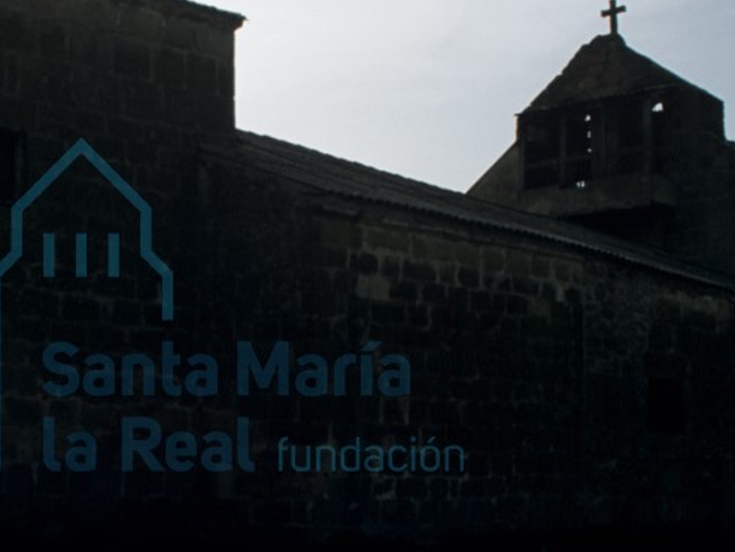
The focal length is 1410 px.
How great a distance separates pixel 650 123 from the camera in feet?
82.6

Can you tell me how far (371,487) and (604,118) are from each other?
40.0ft

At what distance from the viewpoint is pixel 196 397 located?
1553 cm

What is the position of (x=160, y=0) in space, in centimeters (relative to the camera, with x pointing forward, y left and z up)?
(1588, 234, 311)

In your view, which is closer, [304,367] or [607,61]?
[304,367]

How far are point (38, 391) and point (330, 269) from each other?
11.2 ft

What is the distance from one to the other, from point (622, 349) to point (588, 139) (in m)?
7.52

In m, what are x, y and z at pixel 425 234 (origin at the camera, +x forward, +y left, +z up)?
(16.43, -0.65, 0.47)

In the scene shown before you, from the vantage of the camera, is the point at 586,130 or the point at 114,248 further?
the point at 586,130

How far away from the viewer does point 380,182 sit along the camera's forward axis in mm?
20306

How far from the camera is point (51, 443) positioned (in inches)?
556

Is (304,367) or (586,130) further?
(586,130)

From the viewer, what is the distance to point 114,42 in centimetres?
1544

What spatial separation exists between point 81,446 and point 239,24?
5.50m

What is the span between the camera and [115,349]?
14.9 meters

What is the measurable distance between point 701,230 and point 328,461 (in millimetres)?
12026

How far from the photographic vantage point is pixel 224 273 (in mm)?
15680

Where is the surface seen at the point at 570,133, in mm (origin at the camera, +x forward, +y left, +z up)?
(26096, -3624, 2567)

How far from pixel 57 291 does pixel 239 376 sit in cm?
225

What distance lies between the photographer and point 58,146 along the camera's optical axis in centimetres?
1469

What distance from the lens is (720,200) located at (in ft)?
82.1
